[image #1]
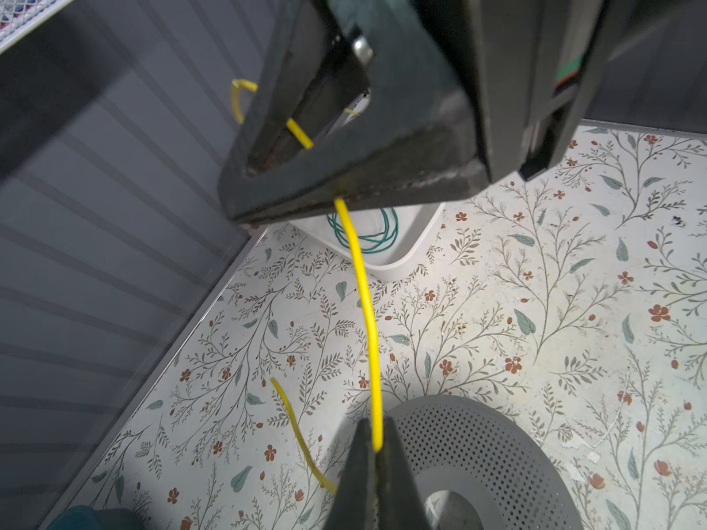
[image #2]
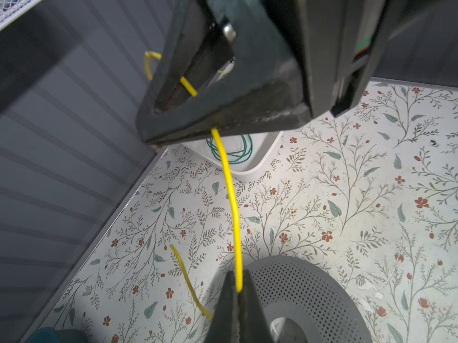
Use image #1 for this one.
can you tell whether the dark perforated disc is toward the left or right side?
Right
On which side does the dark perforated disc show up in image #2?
Right
